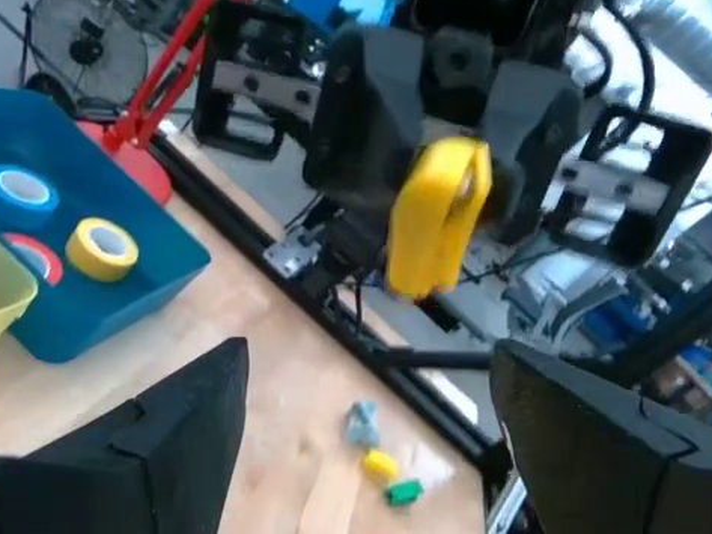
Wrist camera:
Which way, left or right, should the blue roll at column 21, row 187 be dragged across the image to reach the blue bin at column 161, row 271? right
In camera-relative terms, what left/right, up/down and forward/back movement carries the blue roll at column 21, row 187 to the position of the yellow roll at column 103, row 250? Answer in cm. right by 6.9 cm, down by 5.7 cm, forward by 1.3 cm
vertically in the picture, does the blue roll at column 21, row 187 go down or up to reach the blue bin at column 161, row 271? down
